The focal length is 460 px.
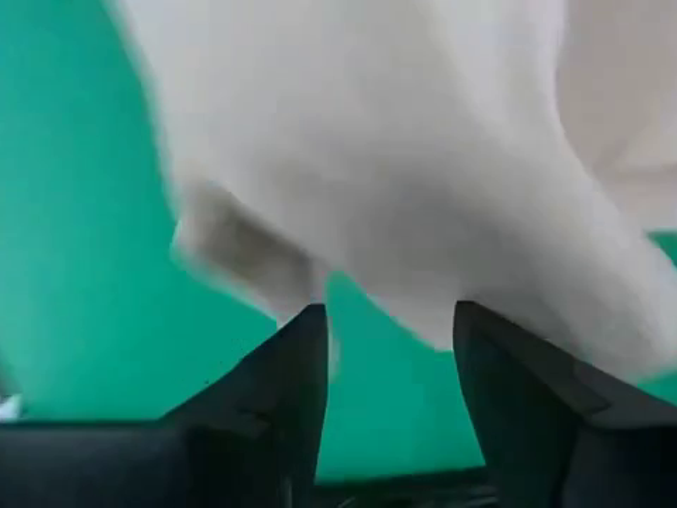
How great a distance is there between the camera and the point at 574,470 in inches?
2.38

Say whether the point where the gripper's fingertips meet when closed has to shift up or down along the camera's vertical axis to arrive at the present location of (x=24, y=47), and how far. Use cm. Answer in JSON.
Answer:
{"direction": "up", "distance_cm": 10.8}

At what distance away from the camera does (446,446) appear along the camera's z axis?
34.4 centimetres

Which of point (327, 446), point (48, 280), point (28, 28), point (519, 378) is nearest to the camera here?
point (519, 378)

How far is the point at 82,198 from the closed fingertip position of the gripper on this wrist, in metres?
0.193

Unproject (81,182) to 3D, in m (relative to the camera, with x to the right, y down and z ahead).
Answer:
(-0.128, -0.035, 0.228)

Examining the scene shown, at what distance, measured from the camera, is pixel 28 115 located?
0.692 ft

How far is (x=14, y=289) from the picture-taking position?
0.837 ft

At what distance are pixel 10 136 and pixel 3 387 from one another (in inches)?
6.59

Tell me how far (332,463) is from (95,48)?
30.3 cm

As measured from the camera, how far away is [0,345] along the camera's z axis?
27.3 cm

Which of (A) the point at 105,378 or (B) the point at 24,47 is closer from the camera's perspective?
(B) the point at 24,47

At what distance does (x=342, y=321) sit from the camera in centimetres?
28.1

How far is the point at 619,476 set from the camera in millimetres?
52

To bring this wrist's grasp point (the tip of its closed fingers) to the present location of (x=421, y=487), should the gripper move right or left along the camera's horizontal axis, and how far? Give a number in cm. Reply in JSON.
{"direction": "right", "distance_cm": 5.3}

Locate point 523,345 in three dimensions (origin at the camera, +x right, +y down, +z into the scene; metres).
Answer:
(0.034, 0.017, 0.084)

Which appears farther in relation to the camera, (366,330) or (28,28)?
(366,330)

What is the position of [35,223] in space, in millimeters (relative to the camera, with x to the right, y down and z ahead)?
(-157, -16, 237)

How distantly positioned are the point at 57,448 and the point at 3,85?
23.1 cm

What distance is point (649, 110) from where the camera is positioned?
0.648 ft

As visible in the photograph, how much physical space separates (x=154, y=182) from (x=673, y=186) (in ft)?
0.807

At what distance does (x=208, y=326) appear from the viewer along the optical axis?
0.908ft

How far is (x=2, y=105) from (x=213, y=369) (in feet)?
0.591

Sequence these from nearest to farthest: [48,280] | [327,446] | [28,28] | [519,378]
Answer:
[519,378] < [28,28] < [48,280] < [327,446]

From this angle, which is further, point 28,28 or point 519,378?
point 28,28

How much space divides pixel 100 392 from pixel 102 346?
39 millimetres

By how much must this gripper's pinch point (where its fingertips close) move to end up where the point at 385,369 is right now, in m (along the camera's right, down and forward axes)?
(0.020, 0.057, 0.193)
